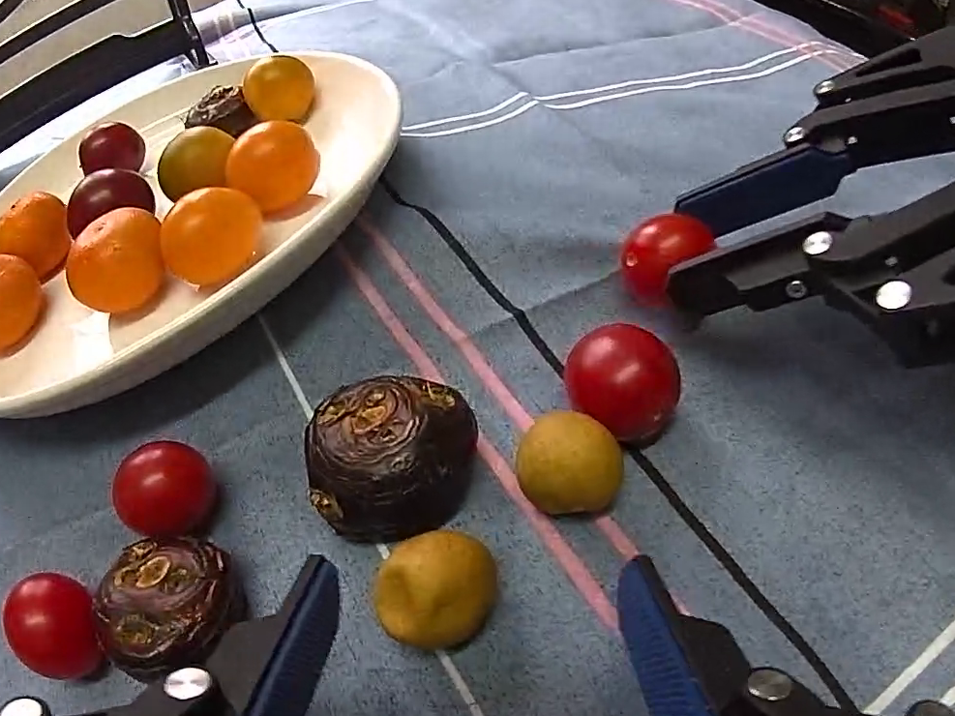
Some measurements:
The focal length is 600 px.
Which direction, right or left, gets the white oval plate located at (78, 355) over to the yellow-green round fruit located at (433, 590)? Right
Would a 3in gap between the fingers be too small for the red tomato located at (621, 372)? No
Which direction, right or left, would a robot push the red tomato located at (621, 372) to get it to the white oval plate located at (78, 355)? Left
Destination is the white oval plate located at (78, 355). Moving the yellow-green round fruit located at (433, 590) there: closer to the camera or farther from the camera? Farther
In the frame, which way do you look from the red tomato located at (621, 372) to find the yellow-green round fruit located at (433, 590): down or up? Down
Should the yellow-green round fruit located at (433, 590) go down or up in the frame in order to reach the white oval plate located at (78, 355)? Up
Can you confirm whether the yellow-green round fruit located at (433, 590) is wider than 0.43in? Yes
